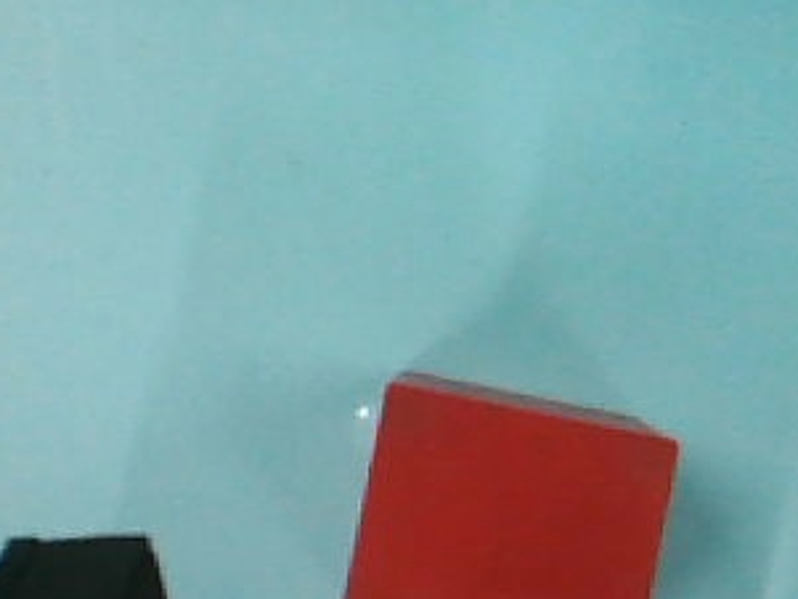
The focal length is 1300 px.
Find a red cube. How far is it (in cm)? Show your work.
Pixel: (515, 510)
Endpoints: (362, 524), (653, 583)
Size in the image = √((653 − 362)² + (583 − 524)²) = 297 px
Physical size ≈ 3.5 cm
Distance = focal length × physical size ÷ size in the image = 1300 × 3.5 ÷ 297 = 15.3 cm
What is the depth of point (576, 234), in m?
0.195
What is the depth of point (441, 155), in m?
0.195
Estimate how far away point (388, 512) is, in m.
0.154
